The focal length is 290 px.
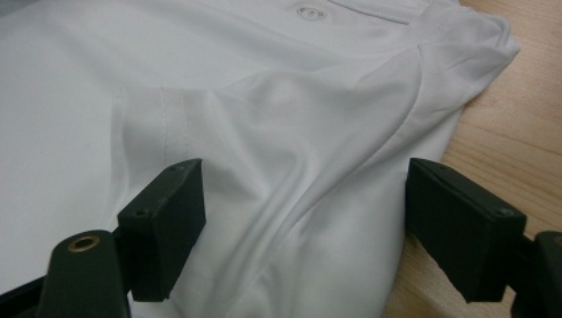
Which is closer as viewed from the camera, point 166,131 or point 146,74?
point 166,131

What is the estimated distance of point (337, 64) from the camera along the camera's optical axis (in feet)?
0.421

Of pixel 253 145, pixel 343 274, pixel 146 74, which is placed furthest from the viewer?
pixel 146 74

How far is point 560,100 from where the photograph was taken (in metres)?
0.125

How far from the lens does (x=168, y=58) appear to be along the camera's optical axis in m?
0.146

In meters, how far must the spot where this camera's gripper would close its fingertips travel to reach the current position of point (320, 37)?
0.079

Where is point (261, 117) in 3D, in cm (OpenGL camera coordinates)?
(-0.7, 1.4, -10.1)

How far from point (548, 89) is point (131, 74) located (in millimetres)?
194

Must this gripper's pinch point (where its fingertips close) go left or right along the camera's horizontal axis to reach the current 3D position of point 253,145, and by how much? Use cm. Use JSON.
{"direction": "left", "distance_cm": 1.8}

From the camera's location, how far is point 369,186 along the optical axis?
8.7 centimetres

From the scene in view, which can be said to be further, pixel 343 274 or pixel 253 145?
pixel 253 145

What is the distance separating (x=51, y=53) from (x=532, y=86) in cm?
23.8

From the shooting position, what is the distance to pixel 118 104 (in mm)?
83

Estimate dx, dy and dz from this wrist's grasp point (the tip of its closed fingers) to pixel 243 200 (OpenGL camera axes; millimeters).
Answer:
(-21, -7, 22)

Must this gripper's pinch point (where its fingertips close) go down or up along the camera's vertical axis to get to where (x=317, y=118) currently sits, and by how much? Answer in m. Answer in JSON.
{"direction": "up", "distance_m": 0.021}

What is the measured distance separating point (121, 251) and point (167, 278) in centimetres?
1.2

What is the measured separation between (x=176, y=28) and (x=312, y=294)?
15.0cm

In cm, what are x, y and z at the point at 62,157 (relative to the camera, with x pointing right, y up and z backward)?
(-9.2, 0.1, -12.1)

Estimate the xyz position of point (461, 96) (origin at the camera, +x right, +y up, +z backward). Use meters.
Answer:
(0.067, 0.023, -0.106)

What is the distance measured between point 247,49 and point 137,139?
0.275 feet

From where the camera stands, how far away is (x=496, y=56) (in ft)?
0.357

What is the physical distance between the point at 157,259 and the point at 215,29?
0.427 ft

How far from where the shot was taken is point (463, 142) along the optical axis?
116mm

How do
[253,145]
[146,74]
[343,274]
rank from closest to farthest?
1. [343,274]
2. [253,145]
3. [146,74]

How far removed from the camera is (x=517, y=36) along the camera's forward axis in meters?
0.145

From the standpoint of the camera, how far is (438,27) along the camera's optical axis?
13.2cm

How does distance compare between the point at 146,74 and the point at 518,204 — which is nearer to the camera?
the point at 518,204
